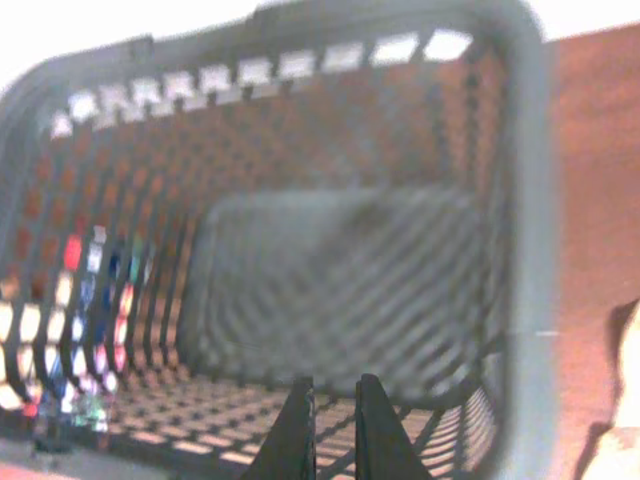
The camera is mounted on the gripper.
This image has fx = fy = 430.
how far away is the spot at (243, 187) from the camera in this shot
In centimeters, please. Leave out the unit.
50.1
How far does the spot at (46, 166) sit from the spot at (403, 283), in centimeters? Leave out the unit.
34.2
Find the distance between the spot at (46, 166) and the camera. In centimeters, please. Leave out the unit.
38.0
